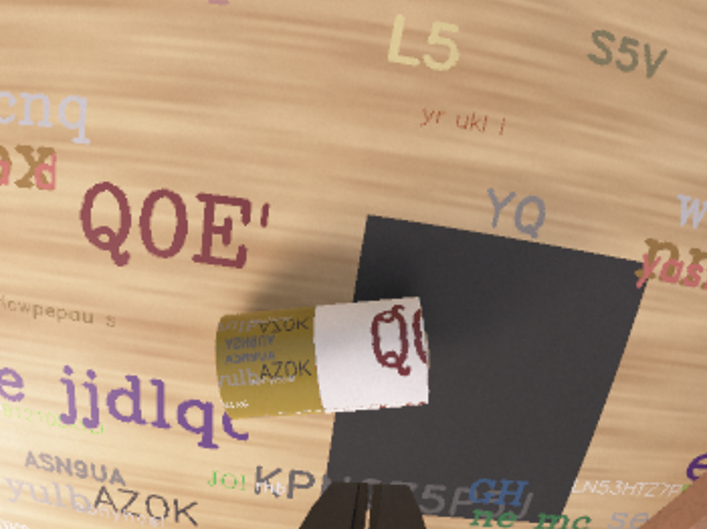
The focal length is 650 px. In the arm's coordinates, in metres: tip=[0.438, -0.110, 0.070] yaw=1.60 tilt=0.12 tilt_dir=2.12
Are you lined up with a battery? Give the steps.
Battery: at (322, 358)
Spot straight below the gripper: (367, 378)
Error right in the picture ≈ -0.013 m
Error up in the picture ≈ 0.005 m
Picture right, in the arm's axes = (cos(yaw), sin(yaw)) = (cos(1.60), sin(1.60)) = (-0.029, 1.000)
Picture up, in the arm's axes = (-sin(yaw), cos(yaw)) = (-1.000, -0.029)
Move = error right * picture right + error up * picture up = -0.013 * (-0.029, 1.000) + 0.005 * (-1.000, -0.029) = (-0.005, -0.013) m
New position = tip + move = (0.438, -0.110) + (-0.005, -0.013) = (0.433, -0.123) m
Distance to move = sqrt((-0.005)^2 + (-0.013)^2) = 0.014 m
Lined up (within 0.02 m)? 0.014 < 0.02, so yes
